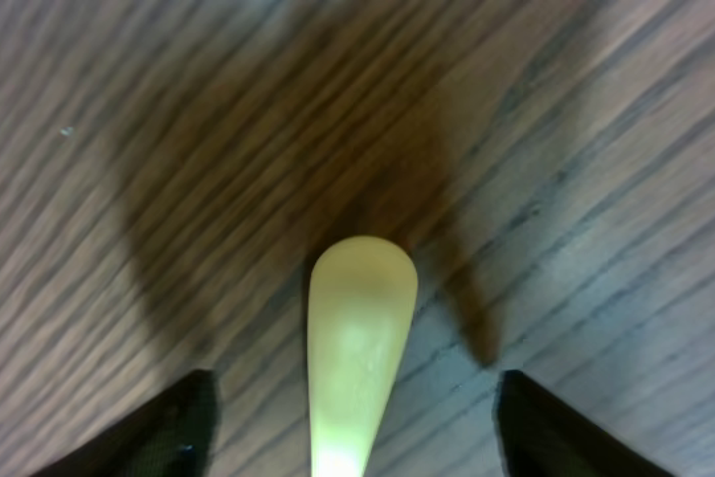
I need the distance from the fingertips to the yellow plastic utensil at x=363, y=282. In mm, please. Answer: ~27mm.
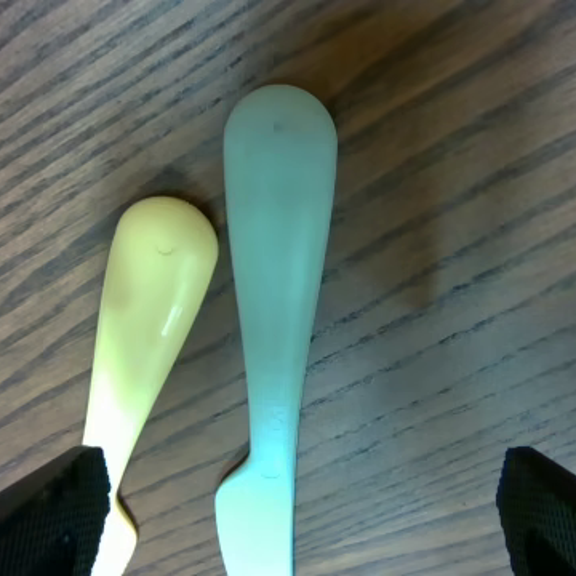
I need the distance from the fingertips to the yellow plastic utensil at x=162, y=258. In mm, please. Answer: ~51mm.
